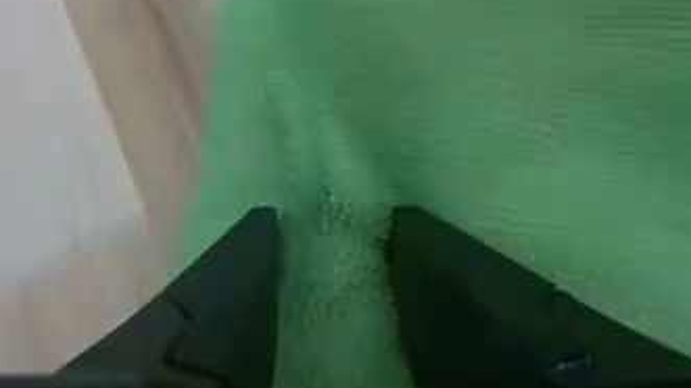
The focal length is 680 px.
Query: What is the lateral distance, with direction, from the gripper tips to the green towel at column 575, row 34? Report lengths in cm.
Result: 4.3 right
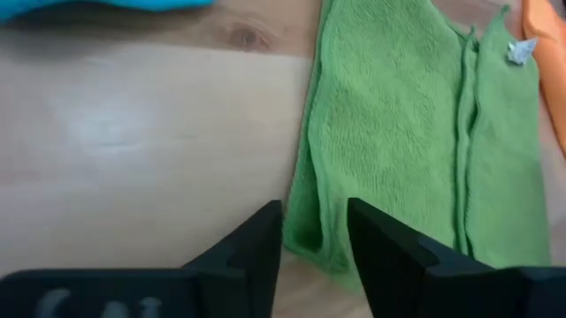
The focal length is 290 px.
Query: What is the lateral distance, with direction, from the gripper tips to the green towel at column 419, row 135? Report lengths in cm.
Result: 6.8 right
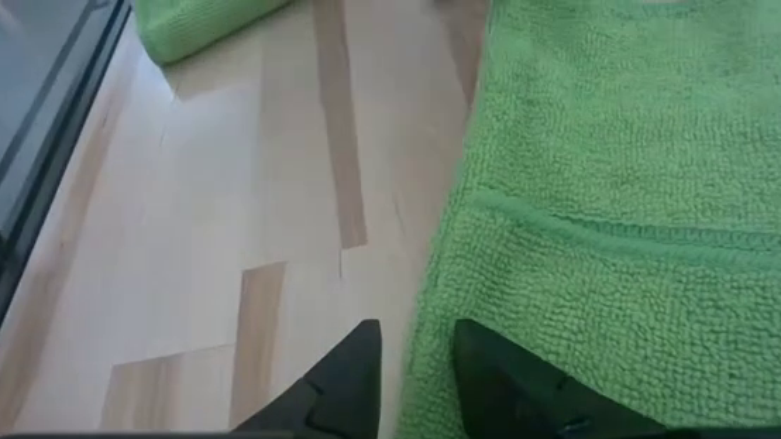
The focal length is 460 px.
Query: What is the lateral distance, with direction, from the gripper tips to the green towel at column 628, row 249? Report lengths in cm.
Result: 5.4 right
